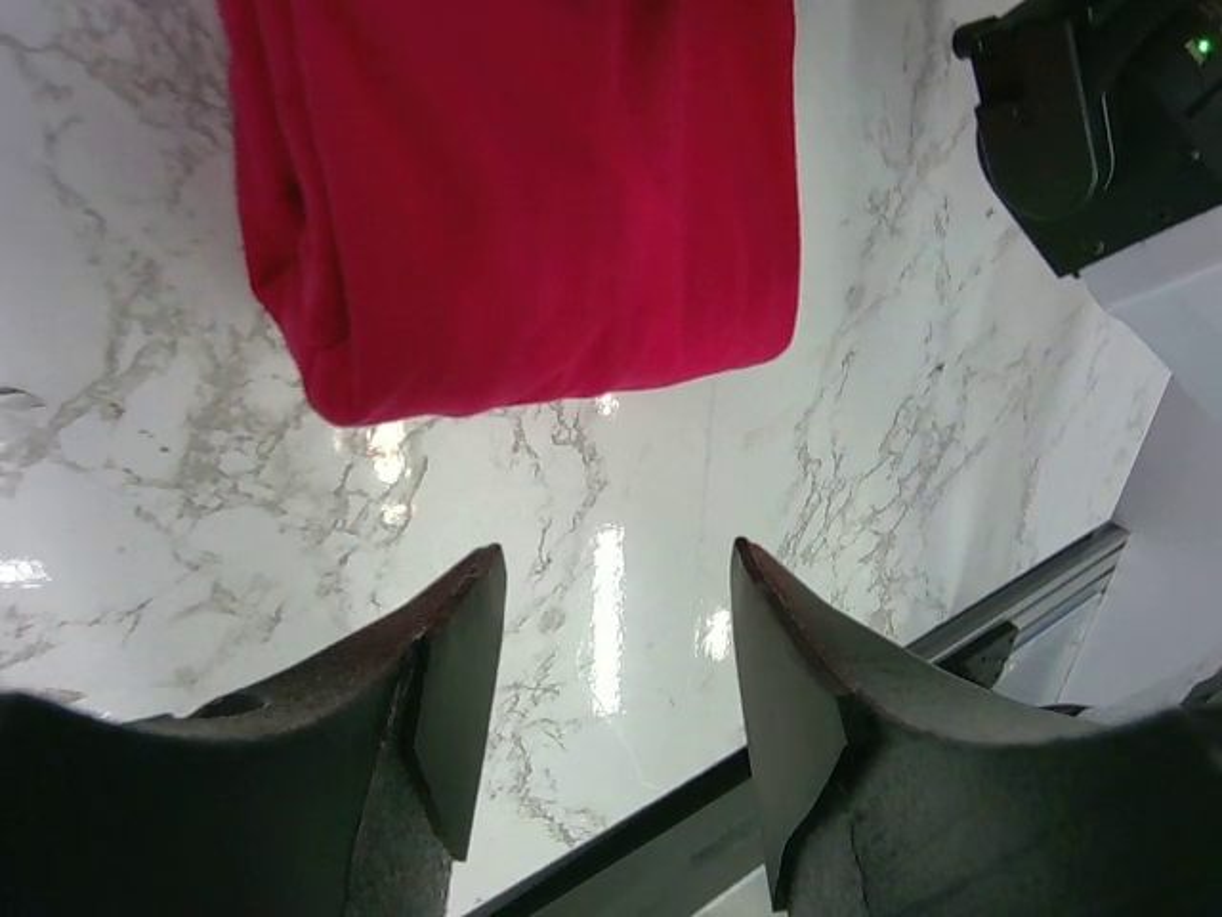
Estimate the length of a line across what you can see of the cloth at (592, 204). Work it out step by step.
Real span: about 15.3 cm
Edge pixels: (239, 213), (796, 199)
Apparent span = sqrt((796 - 239)^2 + (213 - 199)^2) = 557 px
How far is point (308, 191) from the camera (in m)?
0.144
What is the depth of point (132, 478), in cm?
19.5
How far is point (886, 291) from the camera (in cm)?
34.6
